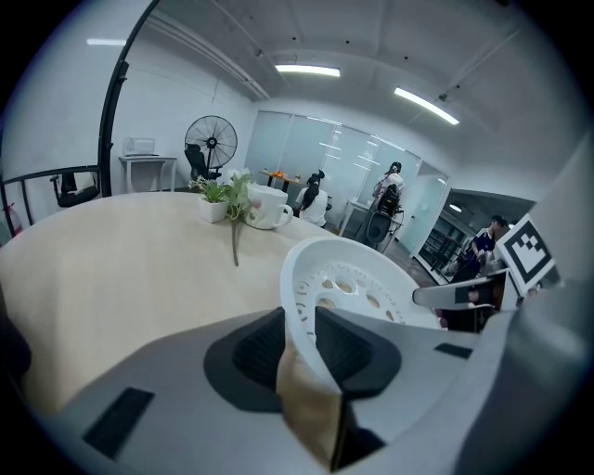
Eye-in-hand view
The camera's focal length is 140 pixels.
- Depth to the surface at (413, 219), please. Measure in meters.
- 3.413 meters.
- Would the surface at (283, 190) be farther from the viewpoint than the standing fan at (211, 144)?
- Yes.
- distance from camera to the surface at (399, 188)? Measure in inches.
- 66.1 inches.
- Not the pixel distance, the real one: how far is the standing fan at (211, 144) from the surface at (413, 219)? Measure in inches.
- 200.1 inches.
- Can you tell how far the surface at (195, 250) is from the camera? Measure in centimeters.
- 18.6 centimeters.
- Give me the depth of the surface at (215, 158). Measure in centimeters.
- 186.3 centimeters.
